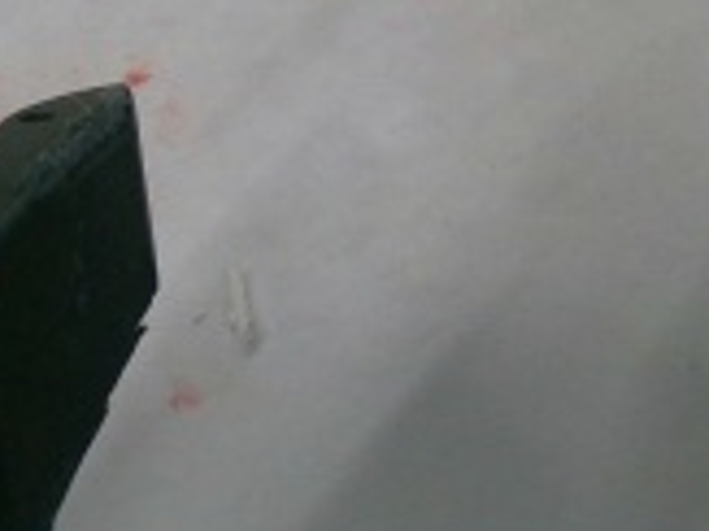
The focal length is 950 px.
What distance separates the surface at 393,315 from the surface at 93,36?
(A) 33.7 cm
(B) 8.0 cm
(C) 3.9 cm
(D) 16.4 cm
B
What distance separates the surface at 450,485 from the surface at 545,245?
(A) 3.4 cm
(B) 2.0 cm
A
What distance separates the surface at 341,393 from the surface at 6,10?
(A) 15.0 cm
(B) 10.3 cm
B
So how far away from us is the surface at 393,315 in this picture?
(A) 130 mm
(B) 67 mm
A
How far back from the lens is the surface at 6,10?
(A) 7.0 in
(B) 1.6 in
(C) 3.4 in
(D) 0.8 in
A
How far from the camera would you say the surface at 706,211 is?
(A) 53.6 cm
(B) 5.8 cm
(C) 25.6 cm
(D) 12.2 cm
D
